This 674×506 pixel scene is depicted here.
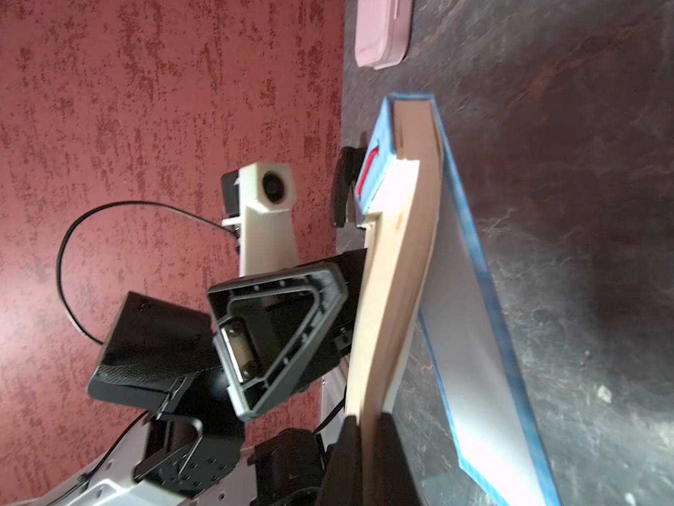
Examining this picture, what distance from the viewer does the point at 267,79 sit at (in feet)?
1.831

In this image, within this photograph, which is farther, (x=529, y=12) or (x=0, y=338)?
(x=0, y=338)

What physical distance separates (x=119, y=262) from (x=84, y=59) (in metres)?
0.277

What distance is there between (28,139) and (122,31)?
19.3 centimetres

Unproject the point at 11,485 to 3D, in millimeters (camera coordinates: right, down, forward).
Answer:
(-548, 366, 623)

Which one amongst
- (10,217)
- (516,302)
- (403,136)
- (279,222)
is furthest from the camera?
(10,217)

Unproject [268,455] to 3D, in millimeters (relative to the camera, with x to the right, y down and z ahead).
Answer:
(-74, 211, 390)

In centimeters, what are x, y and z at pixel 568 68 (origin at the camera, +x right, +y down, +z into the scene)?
(12.4, -9.2, 16.8)

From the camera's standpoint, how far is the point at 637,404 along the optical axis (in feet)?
0.476

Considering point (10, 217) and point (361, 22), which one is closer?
point (361, 22)

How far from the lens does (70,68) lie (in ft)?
1.600

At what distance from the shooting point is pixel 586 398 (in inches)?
6.67

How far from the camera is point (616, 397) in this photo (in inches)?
6.06

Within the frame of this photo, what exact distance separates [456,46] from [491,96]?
6.2 centimetres

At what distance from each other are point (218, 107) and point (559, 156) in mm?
514

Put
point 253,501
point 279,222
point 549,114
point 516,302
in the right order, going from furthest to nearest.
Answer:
point 253,501 → point 279,222 → point 516,302 → point 549,114

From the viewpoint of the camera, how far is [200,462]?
270 millimetres

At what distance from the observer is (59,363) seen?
590 mm

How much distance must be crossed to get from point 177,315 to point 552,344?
9.83 inches

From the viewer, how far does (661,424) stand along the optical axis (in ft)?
0.449

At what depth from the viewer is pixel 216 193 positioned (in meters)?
0.583

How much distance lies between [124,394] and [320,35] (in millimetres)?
550

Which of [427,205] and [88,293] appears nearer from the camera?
[427,205]
